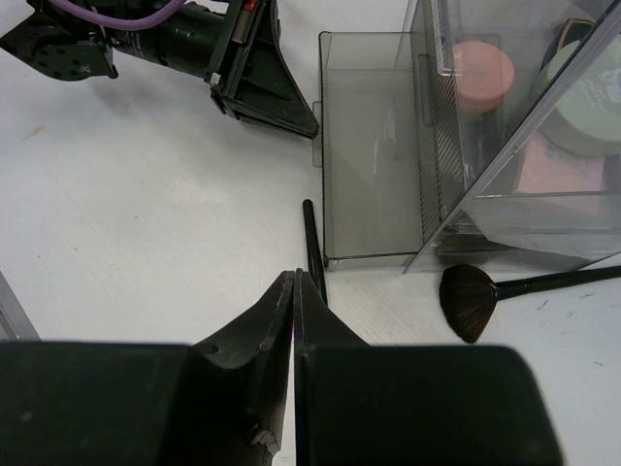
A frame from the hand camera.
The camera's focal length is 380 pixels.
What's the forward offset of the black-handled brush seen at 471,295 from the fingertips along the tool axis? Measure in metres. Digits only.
0.092
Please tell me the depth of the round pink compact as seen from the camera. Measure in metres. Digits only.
0.272
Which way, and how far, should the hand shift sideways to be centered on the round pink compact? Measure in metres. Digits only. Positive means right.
+0.130
